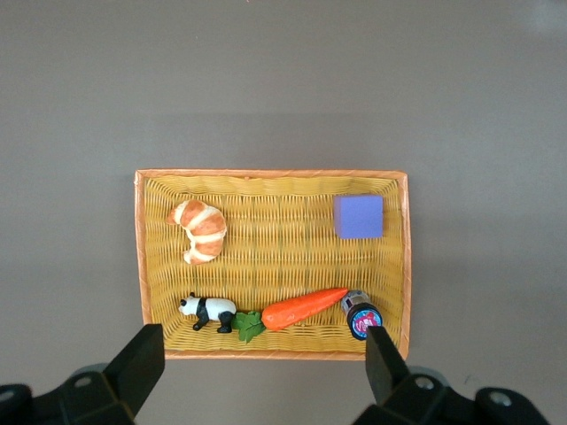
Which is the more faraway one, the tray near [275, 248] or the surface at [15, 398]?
the tray near [275, 248]

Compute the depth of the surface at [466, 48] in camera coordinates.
21.4 inches

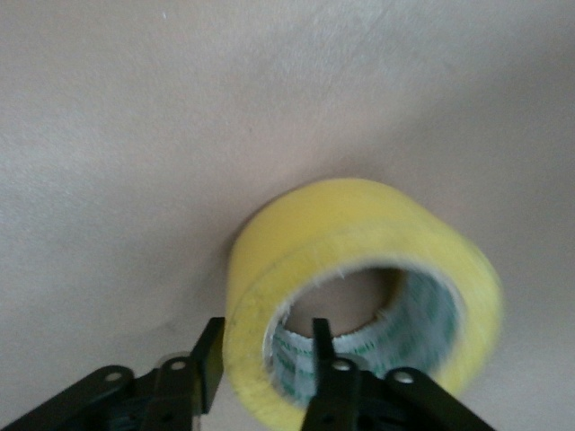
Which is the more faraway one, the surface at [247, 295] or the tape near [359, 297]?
the tape near [359, 297]

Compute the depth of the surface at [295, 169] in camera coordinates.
6.3 inches

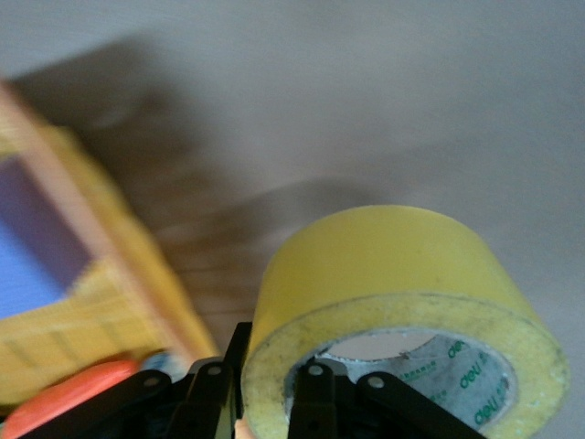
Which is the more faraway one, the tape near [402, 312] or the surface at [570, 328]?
the surface at [570, 328]

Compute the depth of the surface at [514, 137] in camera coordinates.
7.0 inches

